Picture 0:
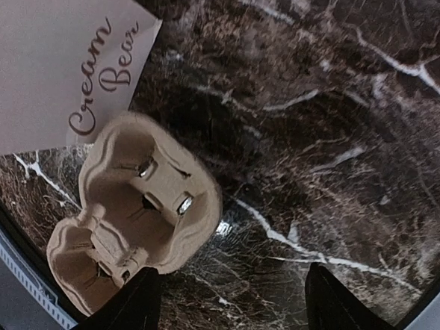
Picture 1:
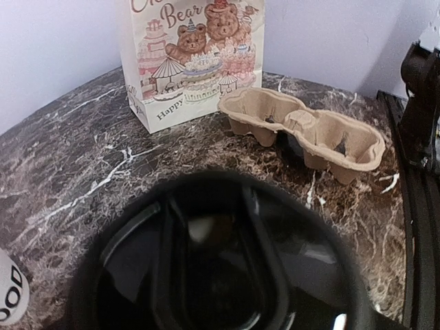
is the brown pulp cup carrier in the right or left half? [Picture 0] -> Left
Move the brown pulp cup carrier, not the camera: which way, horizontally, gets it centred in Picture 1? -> Left
